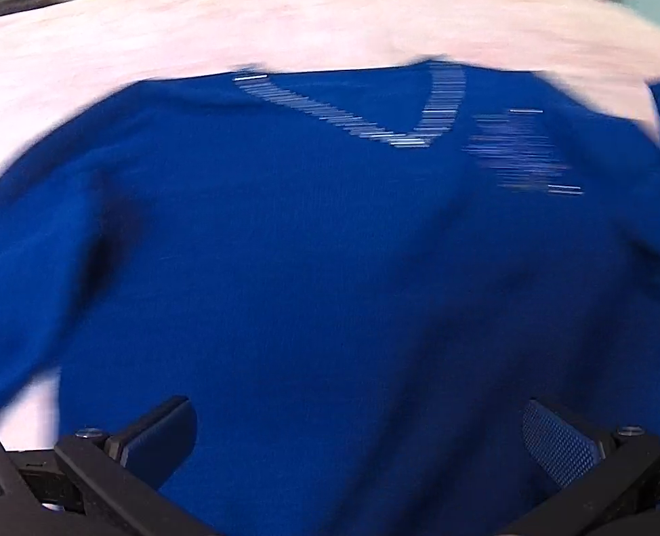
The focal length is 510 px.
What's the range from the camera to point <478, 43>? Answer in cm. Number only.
47.5
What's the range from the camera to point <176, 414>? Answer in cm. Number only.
11.6
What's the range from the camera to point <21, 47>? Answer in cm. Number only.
49.6
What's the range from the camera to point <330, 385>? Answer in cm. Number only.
19.0
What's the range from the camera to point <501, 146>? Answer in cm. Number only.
32.0
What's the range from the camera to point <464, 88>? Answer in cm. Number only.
38.4
